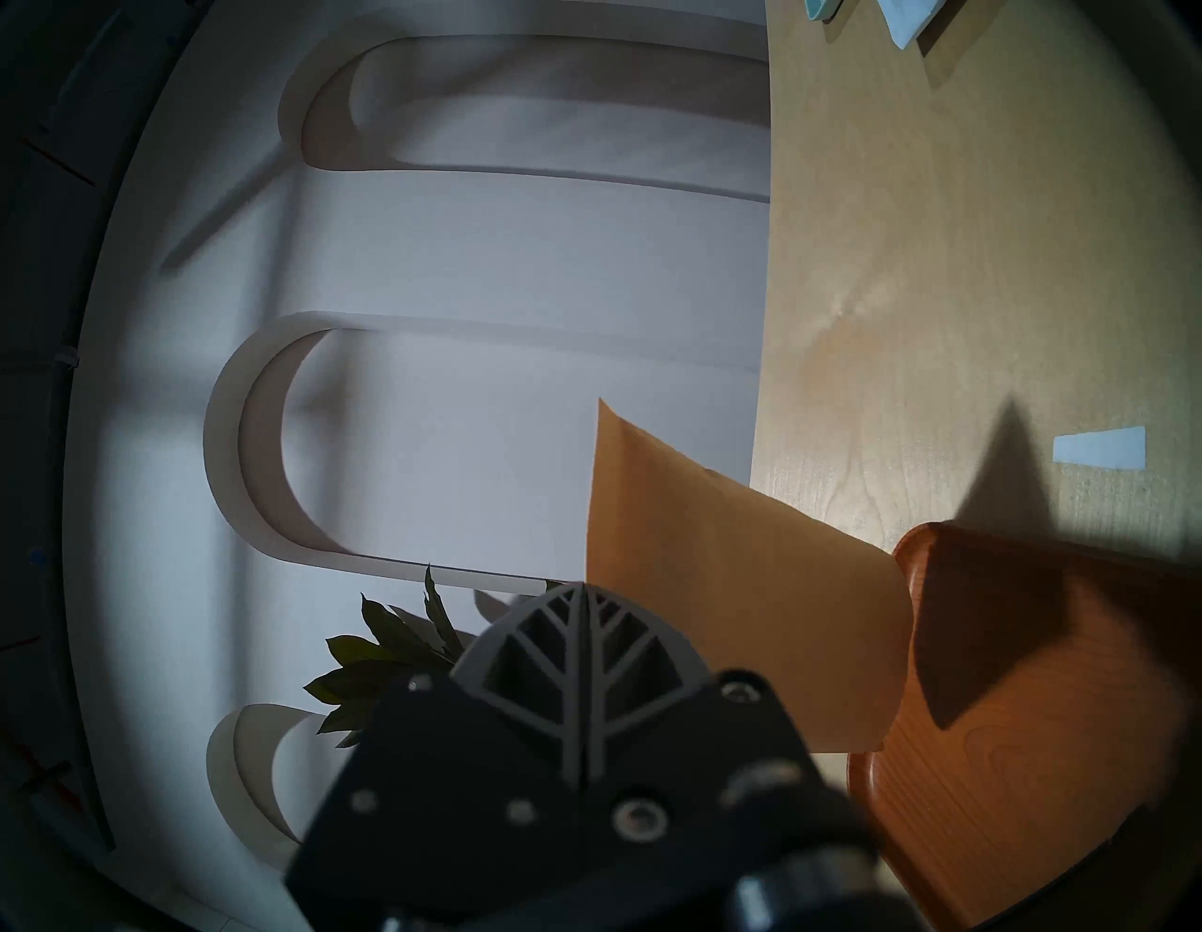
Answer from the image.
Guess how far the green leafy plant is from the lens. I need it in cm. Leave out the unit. 110.0
